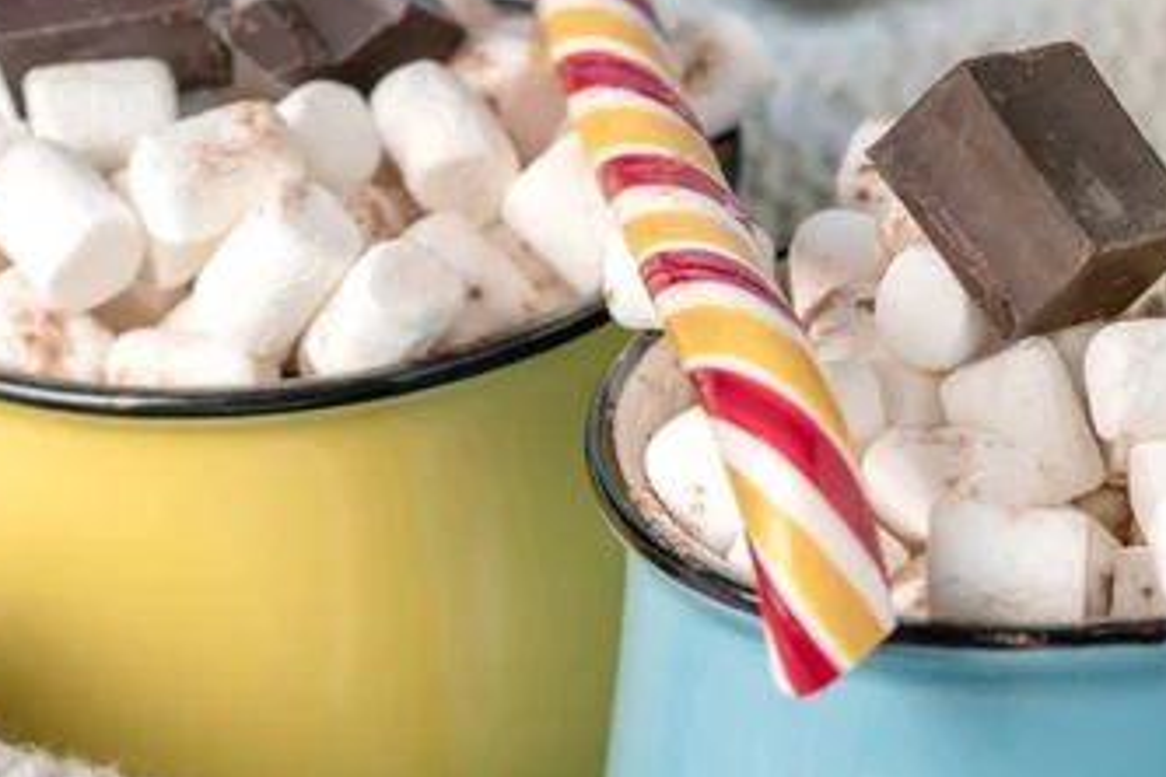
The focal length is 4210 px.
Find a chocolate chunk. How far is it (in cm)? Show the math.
Position in the image: (1038, 187)
Endpoints: (926, 96), (1153, 281)
Apparent size = √((1153 − 926)² + (281 − 96)²) = 293 px
Real size ≈ 2.5 cm
Distance from the camera = focal length × real size / apparent size = 4210 × 2.5 / 293 = 35.9 cm
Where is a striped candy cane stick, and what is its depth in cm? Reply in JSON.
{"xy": [698, 267], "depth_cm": 36.9}
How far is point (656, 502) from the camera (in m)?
0.365
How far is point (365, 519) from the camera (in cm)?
40.2
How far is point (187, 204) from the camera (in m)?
0.406
